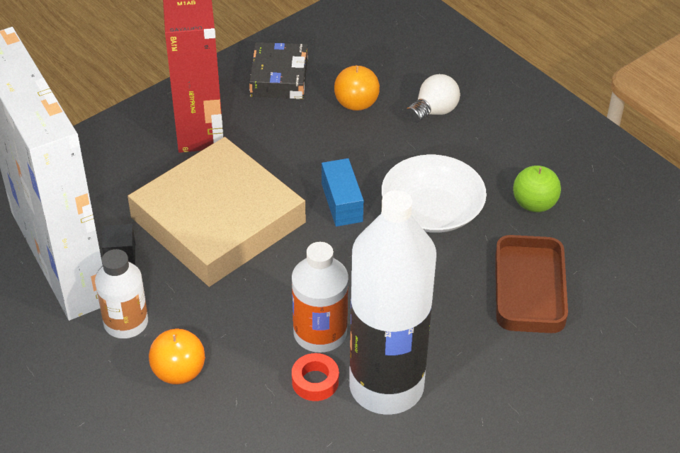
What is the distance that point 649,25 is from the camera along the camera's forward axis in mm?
3379

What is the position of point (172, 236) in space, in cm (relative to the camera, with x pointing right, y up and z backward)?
(-20.9, -1.2, -166.4)

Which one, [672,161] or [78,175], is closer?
[78,175]

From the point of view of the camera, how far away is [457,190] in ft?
5.789

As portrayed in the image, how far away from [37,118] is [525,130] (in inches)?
28.31

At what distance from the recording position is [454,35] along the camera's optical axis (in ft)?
6.550

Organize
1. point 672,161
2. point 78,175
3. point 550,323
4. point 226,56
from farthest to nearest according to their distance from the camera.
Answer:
point 672,161, point 226,56, point 550,323, point 78,175

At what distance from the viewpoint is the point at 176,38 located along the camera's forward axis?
5.495 feet

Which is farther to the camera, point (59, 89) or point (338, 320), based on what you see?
point (59, 89)

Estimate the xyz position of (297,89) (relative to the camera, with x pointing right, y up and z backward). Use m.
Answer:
(-0.060, 0.194, -1.884)

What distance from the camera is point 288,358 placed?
1.587 meters

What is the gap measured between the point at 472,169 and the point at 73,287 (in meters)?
0.541

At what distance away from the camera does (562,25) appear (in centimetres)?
337.4

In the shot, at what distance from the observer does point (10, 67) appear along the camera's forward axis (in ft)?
4.912

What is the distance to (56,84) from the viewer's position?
10.526 feet

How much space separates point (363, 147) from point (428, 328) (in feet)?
1.421

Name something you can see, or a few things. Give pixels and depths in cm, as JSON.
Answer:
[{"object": "bulb", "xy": [434, 98], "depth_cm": 183.6}]

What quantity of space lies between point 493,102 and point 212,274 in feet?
1.667
